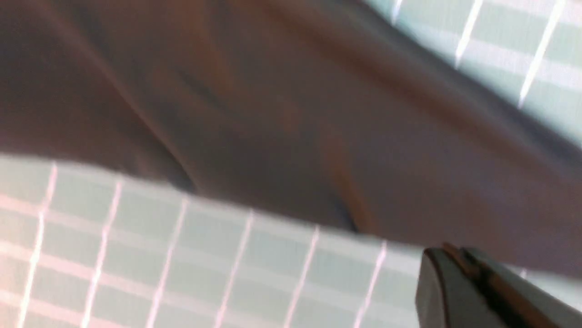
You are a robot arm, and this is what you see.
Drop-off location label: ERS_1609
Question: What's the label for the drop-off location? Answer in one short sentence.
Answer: The drop-off location label is ERS_1609.

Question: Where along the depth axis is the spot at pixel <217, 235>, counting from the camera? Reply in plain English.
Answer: The z-distance from the camera to the spot at pixel <217, 235> is 28.9 cm.

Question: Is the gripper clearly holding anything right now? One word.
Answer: No

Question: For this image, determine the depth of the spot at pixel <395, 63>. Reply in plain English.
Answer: Relative to the camera, the spot at pixel <395, 63> sits at a depth of 25.6 cm.

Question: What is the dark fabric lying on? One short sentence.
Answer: The dark fabric is lying on a pale surface with a white grid pattern.

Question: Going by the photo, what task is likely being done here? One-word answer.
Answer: Folding

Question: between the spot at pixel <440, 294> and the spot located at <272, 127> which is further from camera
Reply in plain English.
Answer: Between the spot at pixel <440, 294> and the spot located at <272, 127>, the one lying at greater depth is the spot located at <272, 127>.

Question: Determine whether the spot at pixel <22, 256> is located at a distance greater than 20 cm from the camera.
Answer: Yes

